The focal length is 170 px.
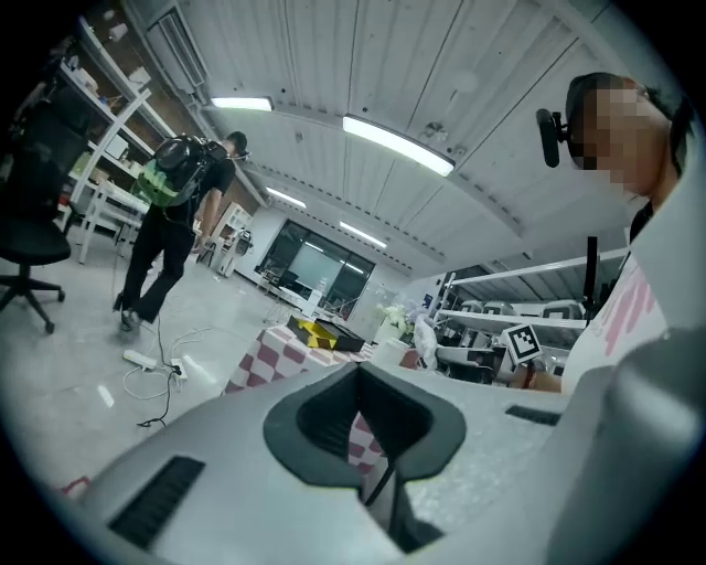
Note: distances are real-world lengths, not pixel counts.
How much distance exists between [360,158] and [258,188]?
3.847 m

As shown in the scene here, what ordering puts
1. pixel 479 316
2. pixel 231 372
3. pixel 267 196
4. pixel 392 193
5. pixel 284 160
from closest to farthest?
pixel 231 372, pixel 479 316, pixel 392 193, pixel 284 160, pixel 267 196

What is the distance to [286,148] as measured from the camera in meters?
2.548

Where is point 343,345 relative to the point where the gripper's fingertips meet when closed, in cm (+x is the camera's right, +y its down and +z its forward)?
(-6.5, 28.6, 72.7)

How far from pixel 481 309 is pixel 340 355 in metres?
1.795

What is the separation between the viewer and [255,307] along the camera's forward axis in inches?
121.87

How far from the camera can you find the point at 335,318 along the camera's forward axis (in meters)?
4.737

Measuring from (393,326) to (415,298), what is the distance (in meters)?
4.623

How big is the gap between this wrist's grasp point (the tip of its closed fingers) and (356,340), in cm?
85.2

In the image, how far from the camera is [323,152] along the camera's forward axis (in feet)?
7.771

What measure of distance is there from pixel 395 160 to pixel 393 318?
2207 millimetres

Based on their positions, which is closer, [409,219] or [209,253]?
[409,219]

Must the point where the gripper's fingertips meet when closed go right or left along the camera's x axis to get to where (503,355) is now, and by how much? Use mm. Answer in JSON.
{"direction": "right", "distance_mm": 243}

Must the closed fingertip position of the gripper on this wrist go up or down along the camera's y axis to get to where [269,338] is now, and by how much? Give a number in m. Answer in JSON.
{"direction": "down", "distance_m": 0.162}

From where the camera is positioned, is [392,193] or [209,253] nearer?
[392,193]

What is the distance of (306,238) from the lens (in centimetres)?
493.9

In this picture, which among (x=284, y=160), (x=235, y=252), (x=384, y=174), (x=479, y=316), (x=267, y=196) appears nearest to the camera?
(x=479, y=316)

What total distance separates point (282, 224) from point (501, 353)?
5641 millimetres

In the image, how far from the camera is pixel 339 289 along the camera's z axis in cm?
492.1

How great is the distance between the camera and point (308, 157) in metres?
2.608

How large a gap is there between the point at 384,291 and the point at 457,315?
10.410 feet

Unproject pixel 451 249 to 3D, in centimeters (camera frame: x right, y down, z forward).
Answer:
(206.5, -66.5, 322.4)

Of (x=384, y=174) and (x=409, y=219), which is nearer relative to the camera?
(x=384, y=174)

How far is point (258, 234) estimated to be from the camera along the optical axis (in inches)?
188.66

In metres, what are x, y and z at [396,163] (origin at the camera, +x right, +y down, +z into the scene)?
(0.579, -1.620, 1.988)

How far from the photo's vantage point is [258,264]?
472.3 cm

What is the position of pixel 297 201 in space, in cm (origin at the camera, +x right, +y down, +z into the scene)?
(-143.7, -200.9, 383.9)
